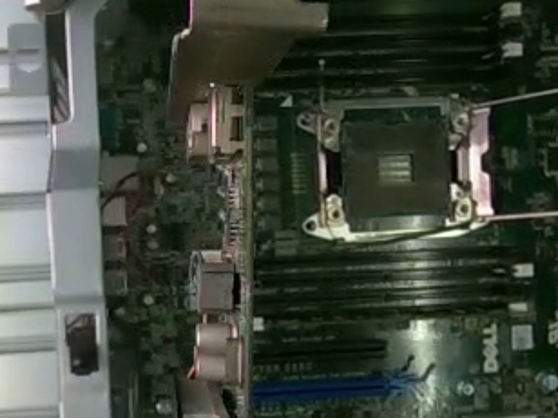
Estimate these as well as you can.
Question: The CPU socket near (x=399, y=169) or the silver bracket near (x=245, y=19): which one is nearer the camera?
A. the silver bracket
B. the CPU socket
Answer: A. the silver bracket

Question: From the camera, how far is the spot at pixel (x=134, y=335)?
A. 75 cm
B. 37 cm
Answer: B. 37 cm

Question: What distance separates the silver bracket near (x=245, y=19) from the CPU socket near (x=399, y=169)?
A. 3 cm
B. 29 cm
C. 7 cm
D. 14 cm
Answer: B. 29 cm

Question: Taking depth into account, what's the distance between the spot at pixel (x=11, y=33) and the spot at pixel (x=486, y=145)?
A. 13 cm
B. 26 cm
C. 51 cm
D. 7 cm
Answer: B. 26 cm

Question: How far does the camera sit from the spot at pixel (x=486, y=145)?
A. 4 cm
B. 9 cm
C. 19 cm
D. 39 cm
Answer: D. 39 cm

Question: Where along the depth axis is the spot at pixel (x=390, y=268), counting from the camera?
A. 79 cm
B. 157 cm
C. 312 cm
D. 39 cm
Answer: D. 39 cm

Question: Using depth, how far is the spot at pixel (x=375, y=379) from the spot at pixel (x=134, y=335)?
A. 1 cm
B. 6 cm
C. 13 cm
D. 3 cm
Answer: C. 13 cm

